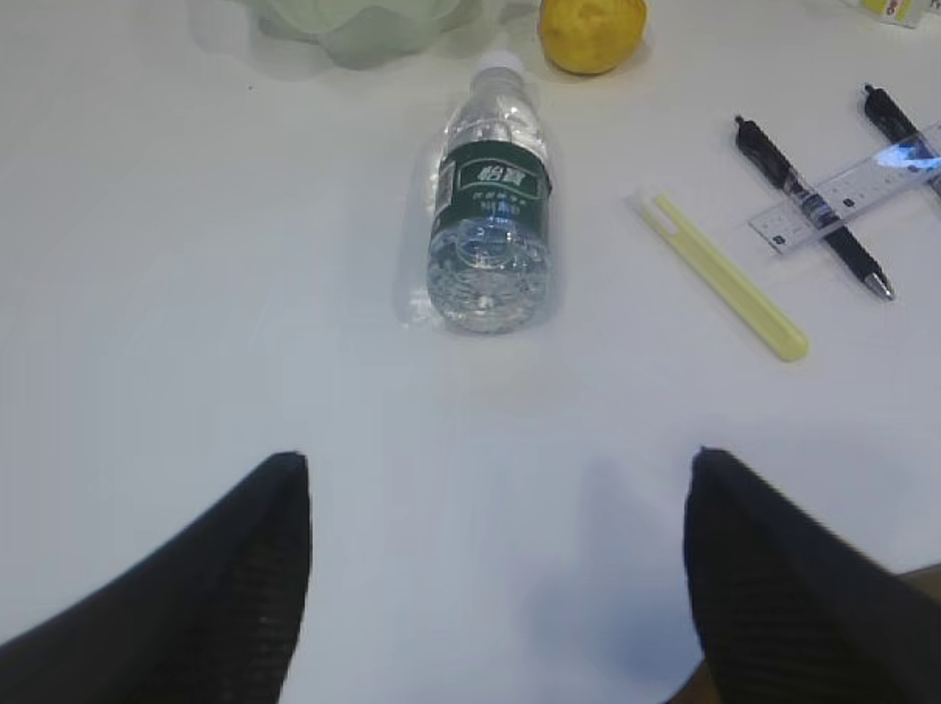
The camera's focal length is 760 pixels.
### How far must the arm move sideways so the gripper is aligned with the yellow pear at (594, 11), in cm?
Right by 6.3 cm.

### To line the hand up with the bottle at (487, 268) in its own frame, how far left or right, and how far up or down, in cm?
Left by 0.1 cm and down by 3.7 cm.

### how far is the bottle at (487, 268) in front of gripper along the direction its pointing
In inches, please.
Approximately 9.2 in.

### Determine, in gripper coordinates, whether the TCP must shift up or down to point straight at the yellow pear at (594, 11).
Up.

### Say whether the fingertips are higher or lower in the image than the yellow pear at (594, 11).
Lower.

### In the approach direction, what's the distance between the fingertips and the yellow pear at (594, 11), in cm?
Approximately 39.8 cm.

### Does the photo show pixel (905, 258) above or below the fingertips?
Above.

